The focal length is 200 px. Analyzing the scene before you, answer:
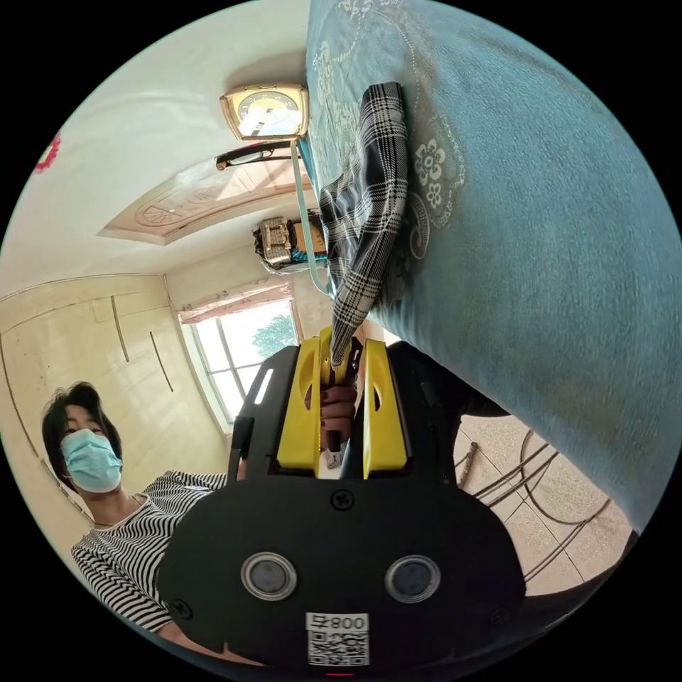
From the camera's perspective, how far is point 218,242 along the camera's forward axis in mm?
2635

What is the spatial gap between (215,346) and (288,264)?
8.537 feet

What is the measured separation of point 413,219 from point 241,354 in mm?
4490

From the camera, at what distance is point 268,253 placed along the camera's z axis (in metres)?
2.451

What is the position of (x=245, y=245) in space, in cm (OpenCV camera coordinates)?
(-169.3, -187.7, 311.3)

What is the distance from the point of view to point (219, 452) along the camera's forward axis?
4.097m

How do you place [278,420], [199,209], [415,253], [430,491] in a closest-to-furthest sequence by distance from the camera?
1. [430,491]
2. [278,420]
3. [415,253]
4. [199,209]

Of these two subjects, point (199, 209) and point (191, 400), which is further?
point (191, 400)

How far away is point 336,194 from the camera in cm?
37.1

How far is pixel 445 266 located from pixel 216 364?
492.8cm

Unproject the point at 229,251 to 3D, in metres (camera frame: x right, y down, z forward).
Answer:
(-2.016, -1.796, 3.091)

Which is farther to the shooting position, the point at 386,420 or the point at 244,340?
the point at 244,340

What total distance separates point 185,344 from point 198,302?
101.1 cm

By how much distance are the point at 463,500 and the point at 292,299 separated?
3.745 metres

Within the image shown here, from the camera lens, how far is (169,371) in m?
3.069

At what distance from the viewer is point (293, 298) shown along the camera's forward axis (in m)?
3.556

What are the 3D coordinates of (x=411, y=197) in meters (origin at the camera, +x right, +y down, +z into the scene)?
(0.080, -0.164, 0.171)

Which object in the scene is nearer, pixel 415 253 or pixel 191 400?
pixel 415 253

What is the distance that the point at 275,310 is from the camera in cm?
380.6

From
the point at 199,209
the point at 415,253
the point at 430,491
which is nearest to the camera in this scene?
the point at 430,491

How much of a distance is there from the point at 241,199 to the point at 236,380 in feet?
12.225

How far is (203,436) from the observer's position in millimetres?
3695

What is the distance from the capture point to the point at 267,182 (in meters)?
1.570
